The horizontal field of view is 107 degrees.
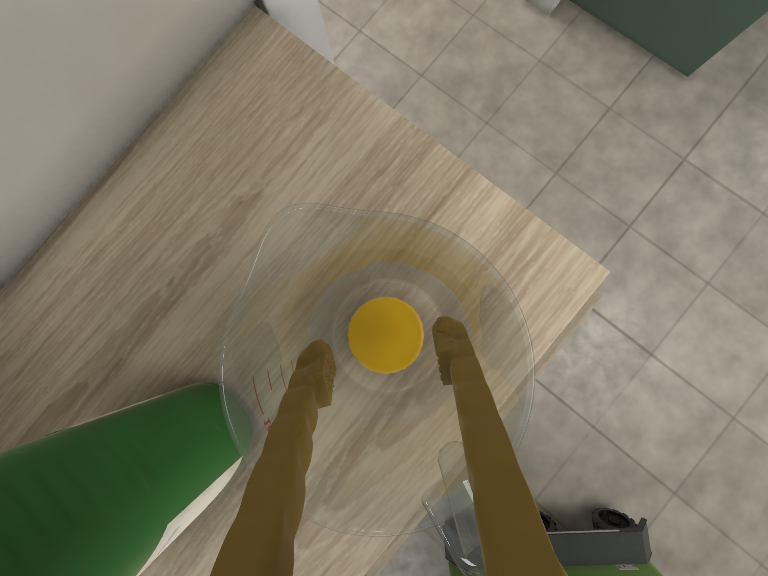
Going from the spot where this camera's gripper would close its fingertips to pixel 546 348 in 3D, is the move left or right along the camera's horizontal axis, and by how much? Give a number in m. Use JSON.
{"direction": "right", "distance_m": 0.139}

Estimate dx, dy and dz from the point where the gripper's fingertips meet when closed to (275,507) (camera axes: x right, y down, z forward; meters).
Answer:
(-0.026, 0.017, -0.101)

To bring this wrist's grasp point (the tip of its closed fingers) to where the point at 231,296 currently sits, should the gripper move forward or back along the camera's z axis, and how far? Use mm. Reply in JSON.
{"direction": "forward", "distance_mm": 92}

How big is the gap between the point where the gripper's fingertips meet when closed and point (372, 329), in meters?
0.04

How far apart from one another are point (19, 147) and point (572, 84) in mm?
1515

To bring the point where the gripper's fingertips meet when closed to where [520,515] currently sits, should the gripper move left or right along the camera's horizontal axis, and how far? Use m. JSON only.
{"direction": "right", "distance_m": 0.027}

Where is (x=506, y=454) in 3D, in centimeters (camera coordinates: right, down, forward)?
(3.0, 4.1, 7.0)

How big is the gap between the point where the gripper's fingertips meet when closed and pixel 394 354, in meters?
0.04

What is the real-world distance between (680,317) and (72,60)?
154.6 cm

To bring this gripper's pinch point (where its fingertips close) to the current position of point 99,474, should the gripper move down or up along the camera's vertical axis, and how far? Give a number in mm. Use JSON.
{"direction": "down", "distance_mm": 51}

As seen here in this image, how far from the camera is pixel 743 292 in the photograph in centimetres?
100.4

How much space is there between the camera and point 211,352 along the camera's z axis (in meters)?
0.26

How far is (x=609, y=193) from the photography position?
1061mm

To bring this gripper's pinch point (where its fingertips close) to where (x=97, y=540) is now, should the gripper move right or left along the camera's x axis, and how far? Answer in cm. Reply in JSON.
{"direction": "left", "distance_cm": 12.0}

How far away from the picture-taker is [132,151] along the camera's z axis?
0.28m

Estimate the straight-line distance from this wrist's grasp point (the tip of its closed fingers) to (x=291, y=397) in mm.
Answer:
65

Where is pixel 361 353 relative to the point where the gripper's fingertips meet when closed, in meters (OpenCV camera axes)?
(-0.016, 0.011, 0.038)

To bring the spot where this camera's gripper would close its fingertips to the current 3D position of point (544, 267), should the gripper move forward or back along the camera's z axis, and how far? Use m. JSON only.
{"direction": "forward", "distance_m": 0.078}

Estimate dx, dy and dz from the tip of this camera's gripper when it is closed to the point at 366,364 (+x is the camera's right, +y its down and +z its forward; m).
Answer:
(-0.013, 0.019, 0.037)

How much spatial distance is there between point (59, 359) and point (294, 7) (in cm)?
43.2
